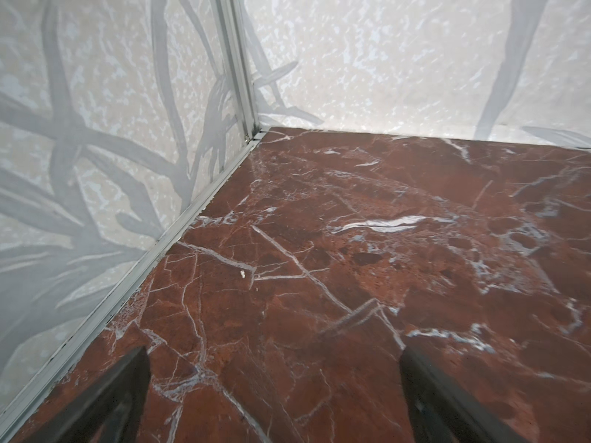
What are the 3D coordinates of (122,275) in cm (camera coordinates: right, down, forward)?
(-22.8, 6.6, 31.0)

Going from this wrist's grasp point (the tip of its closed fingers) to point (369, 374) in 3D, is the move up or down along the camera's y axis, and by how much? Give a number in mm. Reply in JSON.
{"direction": "down", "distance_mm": 50}

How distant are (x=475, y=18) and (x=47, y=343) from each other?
60.3 cm

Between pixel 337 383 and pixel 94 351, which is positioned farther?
pixel 94 351

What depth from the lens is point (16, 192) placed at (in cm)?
20.2

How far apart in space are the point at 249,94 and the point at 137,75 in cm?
21.0

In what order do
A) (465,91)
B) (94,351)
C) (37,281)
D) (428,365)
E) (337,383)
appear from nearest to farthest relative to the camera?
(428,365) → (337,383) → (94,351) → (37,281) → (465,91)

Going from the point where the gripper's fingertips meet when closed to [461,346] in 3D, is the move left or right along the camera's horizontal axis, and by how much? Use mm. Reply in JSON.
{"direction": "right", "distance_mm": 125}

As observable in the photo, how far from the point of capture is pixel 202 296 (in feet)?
0.756

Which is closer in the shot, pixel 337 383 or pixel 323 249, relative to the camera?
pixel 337 383

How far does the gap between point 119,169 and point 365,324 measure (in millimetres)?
311

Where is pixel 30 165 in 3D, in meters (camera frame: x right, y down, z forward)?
(-0.243, -0.048, 0.208)

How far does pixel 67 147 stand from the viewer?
0.233 m

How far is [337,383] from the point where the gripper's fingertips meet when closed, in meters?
0.105

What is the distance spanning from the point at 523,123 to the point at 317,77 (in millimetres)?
301

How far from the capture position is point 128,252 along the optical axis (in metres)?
0.313

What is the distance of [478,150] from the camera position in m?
0.351

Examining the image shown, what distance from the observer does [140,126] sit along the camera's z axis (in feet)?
0.987

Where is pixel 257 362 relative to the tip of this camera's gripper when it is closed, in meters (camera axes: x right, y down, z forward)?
(-0.022, 0.051, 0.093)

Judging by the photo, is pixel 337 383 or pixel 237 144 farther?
pixel 237 144

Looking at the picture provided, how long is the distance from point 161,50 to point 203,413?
380mm

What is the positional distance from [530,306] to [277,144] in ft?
1.146

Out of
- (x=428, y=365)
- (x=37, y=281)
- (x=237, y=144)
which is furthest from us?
(x=237, y=144)

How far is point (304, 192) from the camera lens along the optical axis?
0.324m

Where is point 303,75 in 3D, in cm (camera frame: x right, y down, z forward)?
(1.3, -23.4, 42.7)

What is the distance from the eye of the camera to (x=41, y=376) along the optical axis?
0.765 ft

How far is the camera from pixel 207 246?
272mm
